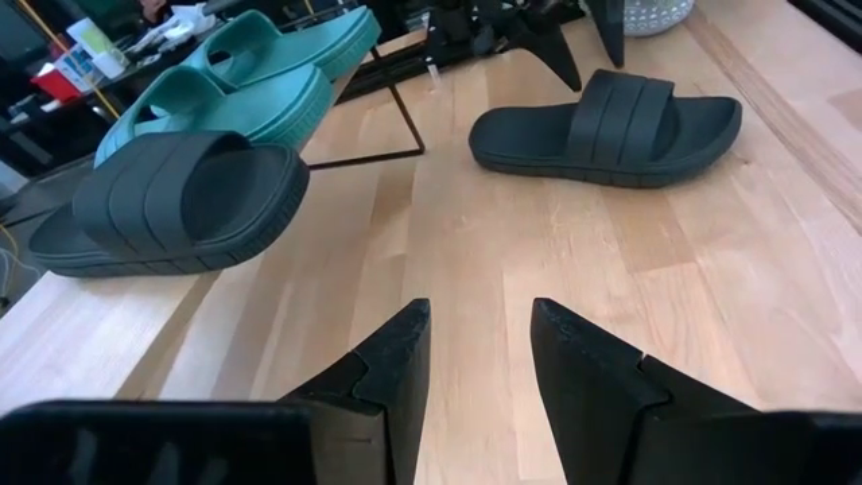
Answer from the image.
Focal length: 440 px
Prompt: If the black slide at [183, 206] is the target, is a leftward correction in the camera view the wrong move? Return JSON.
Response: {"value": "no"}

Prompt: If the robot grabbed at the view's centre and missed the black slide, which way should the next attempt move, left or right? Return JSON.
Response: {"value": "left"}

